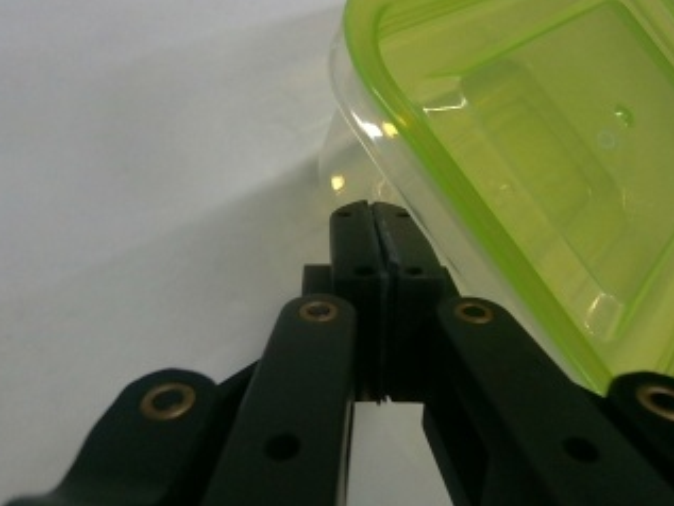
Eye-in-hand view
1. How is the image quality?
The image is a bit soft and grainy, with soft shadows on the pale surface and a few bright reflections.
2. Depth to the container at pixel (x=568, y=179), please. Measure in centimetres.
18.2 centimetres.
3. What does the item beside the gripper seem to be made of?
It seems to be made of see-through plastic.
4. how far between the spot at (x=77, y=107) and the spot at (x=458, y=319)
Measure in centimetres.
10.6 centimetres.
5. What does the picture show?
A black gripper with its jaws closed is next to a clear container with a green lid on a white surface.
